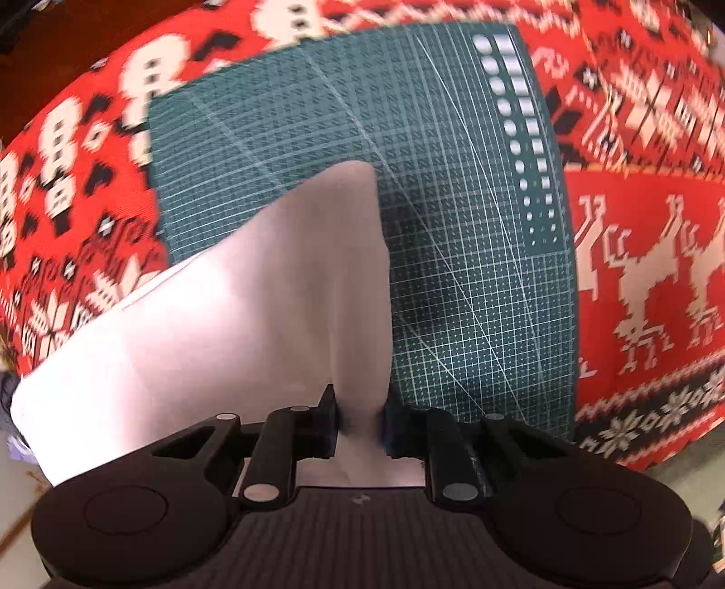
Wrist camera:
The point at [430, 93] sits 17.6 centimeters from the camera.
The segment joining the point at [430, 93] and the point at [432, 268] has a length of 11.6 centimeters.
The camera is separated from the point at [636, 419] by 23.9 centimeters.
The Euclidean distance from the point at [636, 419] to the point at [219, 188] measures 41.4 centimeters.
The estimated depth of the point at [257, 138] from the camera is 18.4 centimeters.
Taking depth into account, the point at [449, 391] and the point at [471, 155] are 16.1 centimeters apart.
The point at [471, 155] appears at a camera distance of 18.6 centimeters.
